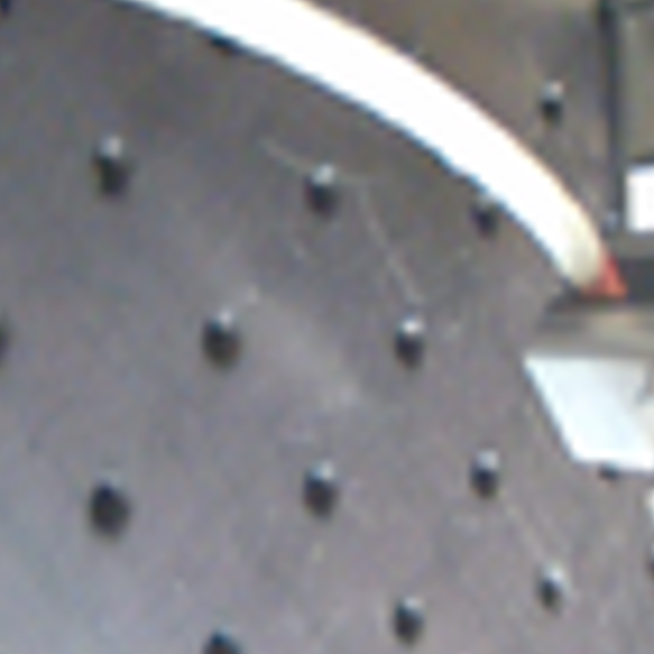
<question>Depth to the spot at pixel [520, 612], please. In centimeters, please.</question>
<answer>17.0 centimeters</answer>
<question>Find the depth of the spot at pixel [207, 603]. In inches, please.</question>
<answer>5.3 inches</answer>
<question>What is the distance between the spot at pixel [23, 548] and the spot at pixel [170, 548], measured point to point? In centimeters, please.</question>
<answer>2.1 centimeters</answer>
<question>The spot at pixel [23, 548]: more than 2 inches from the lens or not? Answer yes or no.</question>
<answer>Yes</answer>
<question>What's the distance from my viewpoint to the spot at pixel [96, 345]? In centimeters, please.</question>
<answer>12.7 centimeters</answer>
